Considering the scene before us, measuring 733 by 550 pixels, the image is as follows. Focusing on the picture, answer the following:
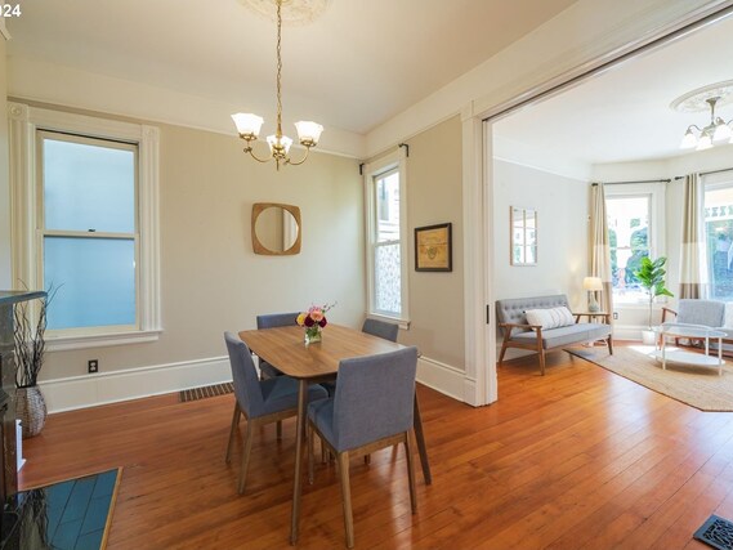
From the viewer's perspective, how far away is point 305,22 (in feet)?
7.64

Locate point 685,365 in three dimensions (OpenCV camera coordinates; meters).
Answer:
(4.00, 1.13, 4.13)

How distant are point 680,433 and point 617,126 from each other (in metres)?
3.56

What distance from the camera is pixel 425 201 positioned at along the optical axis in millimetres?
3533

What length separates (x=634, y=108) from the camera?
366 cm

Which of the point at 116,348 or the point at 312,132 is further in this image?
the point at 116,348

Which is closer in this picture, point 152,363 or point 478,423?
point 478,423

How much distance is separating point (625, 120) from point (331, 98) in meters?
3.49

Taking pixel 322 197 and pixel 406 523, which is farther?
pixel 322 197

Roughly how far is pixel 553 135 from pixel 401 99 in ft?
7.60

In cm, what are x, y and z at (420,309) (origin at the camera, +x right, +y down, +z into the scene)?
(59, 38, 366)

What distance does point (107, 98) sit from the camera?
10.1ft

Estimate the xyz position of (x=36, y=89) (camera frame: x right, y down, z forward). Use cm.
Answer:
(-269, -151, 284)

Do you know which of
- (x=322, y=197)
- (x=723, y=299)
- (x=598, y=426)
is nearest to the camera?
(x=598, y=426)

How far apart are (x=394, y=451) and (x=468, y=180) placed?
226 centimetres

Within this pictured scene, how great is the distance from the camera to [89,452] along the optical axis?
2.34 meters

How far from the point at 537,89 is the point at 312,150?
252 cm

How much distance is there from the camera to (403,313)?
386 cm

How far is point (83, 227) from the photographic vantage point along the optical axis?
3.10 m

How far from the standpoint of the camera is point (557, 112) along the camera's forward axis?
3.75m

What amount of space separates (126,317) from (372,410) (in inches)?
112

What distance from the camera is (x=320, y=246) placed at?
13.6 feet

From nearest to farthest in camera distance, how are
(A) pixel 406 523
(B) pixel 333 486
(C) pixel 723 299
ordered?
(A) pixel 406 523 < (B) pixel 333 486 < (C) pixel 723 299
